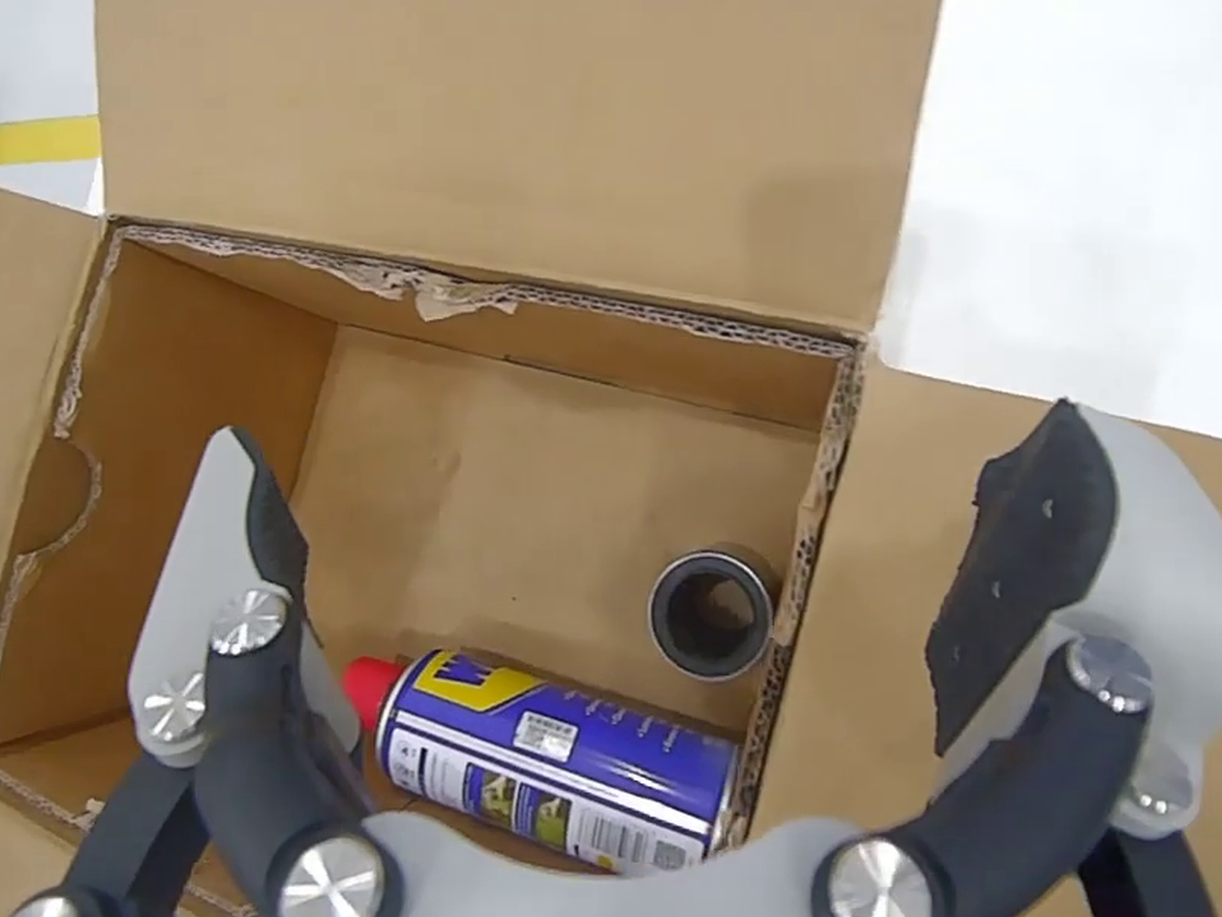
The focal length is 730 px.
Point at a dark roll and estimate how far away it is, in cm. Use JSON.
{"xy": [709, 614], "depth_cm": 32.2}
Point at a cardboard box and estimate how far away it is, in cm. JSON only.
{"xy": [516, 69], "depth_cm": 21.9}
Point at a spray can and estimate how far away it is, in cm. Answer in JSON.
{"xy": [556, 758], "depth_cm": 30.9}
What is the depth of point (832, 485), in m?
0.209
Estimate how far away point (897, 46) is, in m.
0.190
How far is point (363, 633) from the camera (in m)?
0.408
